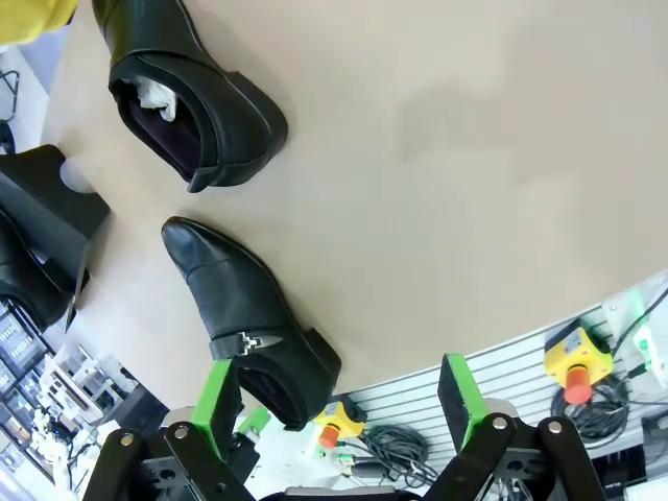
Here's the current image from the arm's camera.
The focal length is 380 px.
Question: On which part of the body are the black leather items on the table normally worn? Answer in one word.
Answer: Feet

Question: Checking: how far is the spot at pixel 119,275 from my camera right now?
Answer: 55.8 cm

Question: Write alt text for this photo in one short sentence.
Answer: A robot gripper with green-tipped fingers near black leather shoes on a pale tabletop.

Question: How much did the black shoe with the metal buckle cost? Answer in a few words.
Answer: Can't tell from the photo.

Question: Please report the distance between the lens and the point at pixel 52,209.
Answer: 40.4 cm

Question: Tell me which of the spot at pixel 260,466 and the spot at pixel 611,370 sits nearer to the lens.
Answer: The spot at pixel 611,370

